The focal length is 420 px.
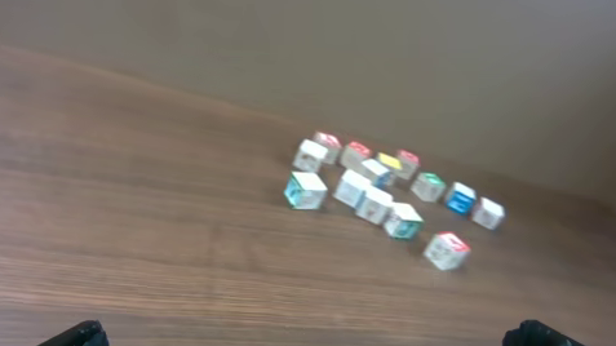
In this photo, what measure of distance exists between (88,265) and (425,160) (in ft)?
1.85

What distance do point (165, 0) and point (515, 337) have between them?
550 mm

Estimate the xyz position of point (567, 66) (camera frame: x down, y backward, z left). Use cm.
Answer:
(-17.8, -70.0, -43.4)

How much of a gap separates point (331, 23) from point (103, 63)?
306 millimetres

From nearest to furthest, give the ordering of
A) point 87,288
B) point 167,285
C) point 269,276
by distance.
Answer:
1. point 87,288
2. point 167,285
3. point 269,276

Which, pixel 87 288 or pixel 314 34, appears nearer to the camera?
pixel 87 288

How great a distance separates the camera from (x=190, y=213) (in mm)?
383

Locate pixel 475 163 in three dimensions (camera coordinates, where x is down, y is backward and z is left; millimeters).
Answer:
(-18, -788, -317)

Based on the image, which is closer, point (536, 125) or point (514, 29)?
point (514, 29)

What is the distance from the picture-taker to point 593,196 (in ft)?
3.00

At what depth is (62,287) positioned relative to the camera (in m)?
0.27

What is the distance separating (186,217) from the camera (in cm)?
37.6

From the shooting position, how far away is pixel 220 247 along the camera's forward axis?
0.36 m

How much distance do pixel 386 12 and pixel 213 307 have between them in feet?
1.53

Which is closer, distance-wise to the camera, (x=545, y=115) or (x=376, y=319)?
(x=376, y=319)

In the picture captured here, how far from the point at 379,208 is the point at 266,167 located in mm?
141

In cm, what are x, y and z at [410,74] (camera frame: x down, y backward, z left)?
(-15.1, -65.3, -15.7)

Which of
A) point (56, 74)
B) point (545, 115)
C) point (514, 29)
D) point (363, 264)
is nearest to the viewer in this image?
point (363, 264)

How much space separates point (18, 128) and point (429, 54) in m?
0.53

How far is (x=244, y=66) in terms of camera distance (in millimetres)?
597

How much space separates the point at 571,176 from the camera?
0.86 m

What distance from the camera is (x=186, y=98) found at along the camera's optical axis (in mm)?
576

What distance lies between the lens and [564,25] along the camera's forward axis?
2.145ft
